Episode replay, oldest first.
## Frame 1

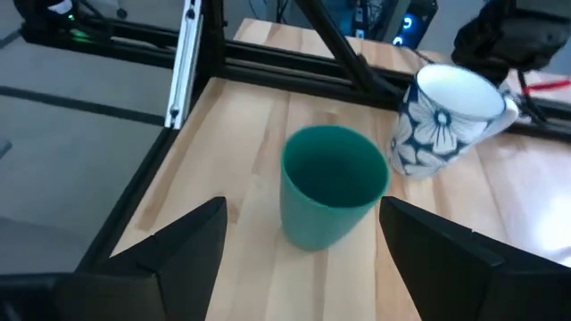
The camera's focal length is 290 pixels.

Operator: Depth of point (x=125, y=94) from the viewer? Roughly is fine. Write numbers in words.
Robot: One hundred fifty-eight centimetres
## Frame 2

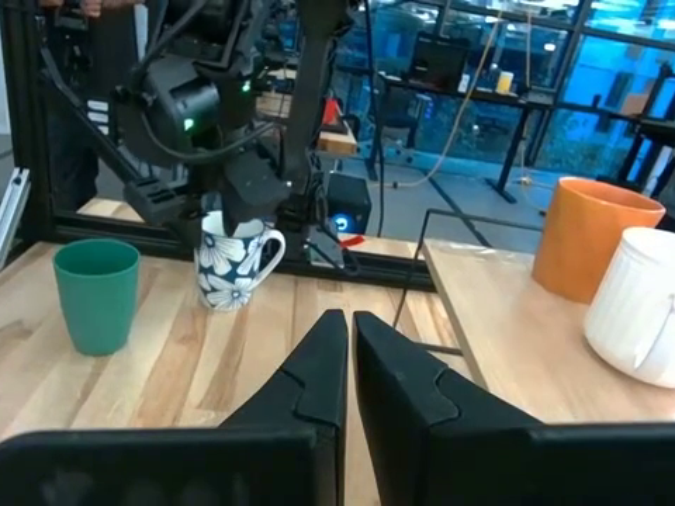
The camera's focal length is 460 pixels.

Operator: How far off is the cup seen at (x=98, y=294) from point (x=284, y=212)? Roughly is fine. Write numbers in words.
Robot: Thirty centimetres
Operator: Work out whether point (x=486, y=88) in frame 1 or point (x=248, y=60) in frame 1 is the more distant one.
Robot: Point (x=248, y=60) in frame 1
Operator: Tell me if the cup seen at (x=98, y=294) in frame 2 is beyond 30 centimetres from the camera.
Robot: Yep
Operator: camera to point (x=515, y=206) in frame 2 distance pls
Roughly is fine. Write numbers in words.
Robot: Four hundred forty-two centimetres
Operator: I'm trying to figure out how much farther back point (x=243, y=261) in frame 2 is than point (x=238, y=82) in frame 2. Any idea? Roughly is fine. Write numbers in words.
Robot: Seventeen centimetres
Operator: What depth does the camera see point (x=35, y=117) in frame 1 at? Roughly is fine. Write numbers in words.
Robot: One hundred forty-one centimetres
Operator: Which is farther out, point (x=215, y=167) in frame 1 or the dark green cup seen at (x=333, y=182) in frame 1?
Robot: Point (x=215, y=167) in frame 1
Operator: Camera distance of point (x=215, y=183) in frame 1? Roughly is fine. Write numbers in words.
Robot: Thirty centimetres
